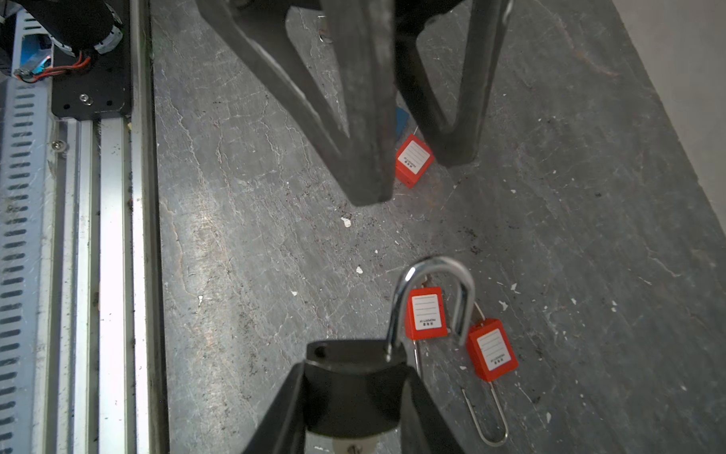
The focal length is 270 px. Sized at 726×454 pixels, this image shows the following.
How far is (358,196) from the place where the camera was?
8.1cm

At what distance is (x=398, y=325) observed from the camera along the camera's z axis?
0.302 ft

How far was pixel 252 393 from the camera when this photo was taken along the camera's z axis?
0.251 meters

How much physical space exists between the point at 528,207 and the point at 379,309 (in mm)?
226

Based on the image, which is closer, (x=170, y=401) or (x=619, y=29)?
(x=170, y=401)

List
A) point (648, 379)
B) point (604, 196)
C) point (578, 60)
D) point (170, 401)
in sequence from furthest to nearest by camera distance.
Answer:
point (578, 60)
point (604, 196)
point (648, 379)
point (170, 401)

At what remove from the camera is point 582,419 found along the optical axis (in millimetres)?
298

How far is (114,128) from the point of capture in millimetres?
284

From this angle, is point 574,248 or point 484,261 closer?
point 484,261

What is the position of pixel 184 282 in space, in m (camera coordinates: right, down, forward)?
(-0.178, 0.051, 0.262)

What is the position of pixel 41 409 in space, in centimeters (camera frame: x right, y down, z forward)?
(-27.4, 14.6, 22.0)

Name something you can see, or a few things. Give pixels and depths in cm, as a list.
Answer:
- aluminium rail (111, 233): 26.1 cm
- black padlock (353, 389): 8.0 cm

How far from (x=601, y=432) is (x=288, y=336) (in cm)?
34.5

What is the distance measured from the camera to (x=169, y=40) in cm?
31.8

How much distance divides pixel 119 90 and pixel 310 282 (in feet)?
0.949

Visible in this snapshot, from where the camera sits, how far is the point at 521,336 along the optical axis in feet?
1.008

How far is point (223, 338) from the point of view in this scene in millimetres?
257

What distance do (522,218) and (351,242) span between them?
0.216m
